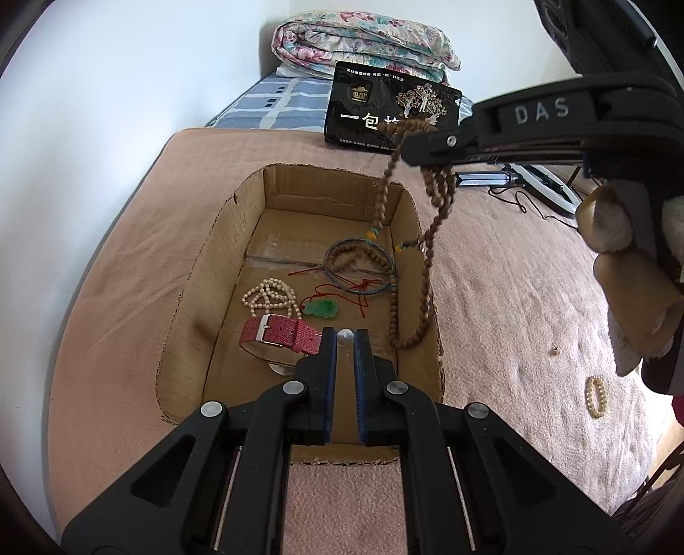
Operator: Distance from the green pendant at column 323, row 308 to the box at column 213, row 273?
Robot: roughly 9.9 cm
Operator: I'd like to know which is nearer the camera: the pink watch at column 278, row 335 or the beads at column 427, row 273.
Robot: the pink watch
Operator: Depth of the bed at column 513, row 299 from the viewer?
Robot: roughly 27.6 cm
Operator: How much distance separates the camera from the box at column 213, row 273?
Robot: roughly 19.8 cm
Operator: depth from camera for the green pendant at column 323, row 308
Robot: roughly 23.0 cm
Operator: depth check: the pearls at column 269, row 296 beyond the surface at column 404, row 408?
Robot: yes
